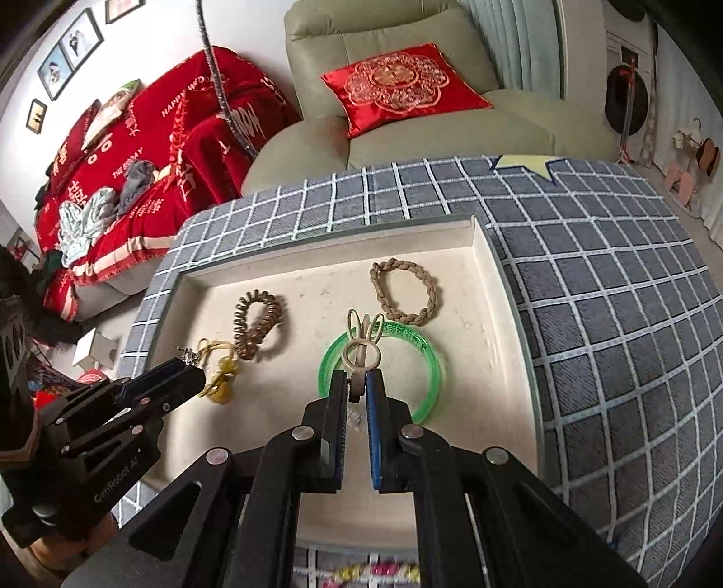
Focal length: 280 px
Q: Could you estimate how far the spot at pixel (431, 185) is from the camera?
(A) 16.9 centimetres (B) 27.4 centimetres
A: B
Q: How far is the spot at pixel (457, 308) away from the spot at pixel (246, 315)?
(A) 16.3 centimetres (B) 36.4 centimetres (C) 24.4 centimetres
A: A
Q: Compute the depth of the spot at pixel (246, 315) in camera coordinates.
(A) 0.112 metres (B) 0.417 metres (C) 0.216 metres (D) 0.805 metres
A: C
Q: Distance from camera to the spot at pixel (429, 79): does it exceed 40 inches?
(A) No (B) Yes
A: A
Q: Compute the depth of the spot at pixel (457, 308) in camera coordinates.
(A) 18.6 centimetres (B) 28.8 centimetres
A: A
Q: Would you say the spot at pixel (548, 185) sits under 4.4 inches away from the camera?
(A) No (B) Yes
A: A
